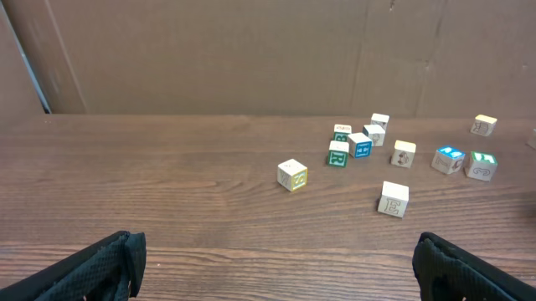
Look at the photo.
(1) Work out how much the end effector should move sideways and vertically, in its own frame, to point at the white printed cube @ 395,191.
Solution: right 15.8 cm and down 12.1 cm
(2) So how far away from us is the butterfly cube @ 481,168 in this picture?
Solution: 40.1 cm
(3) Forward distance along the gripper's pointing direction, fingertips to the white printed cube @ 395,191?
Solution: 21.0 cm
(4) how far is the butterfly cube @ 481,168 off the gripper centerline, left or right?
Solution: right 31.6 cm
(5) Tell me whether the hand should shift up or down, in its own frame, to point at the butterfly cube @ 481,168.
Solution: down
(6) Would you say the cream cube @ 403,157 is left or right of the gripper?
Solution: right
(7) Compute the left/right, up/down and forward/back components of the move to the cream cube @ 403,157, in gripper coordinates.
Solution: right 21.4 cm, down 12.7 cm and forward 31.4 cm
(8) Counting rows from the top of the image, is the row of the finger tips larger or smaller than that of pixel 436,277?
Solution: smaller
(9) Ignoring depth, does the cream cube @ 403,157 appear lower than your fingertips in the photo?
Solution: no
